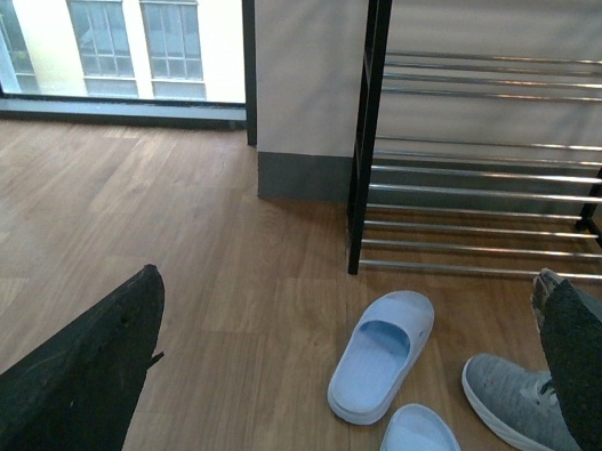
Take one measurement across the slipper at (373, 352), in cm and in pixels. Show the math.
Real size ≈ 8.7 cm
Endpoints: (350, 341), (408, 370)
Size in pixels = √((408 − 350)² + (370 − 341)²) = 65 px
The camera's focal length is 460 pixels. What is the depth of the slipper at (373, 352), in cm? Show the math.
Depth = focal length × real size ÷ size in pixels = 460 × 8.7 ÷ 65 = 61.6 cm
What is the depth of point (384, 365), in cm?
61.4
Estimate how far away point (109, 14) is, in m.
1.506
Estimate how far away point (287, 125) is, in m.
0.906
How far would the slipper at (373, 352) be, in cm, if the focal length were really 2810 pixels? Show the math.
Depth = focal length × real size ÷ size in pixels = 2810 × 8.7 ÷ 65 = 376.1 cm
